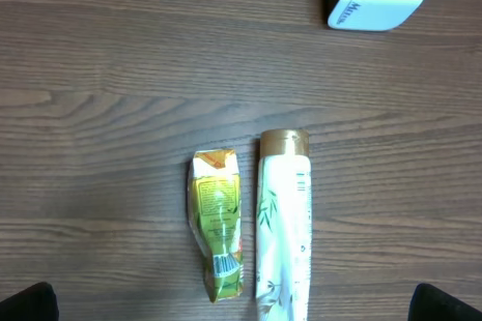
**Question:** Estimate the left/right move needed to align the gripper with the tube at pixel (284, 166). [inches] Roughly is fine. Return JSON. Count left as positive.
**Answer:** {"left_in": -2}

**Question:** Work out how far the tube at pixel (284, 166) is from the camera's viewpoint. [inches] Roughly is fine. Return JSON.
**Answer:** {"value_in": 12}

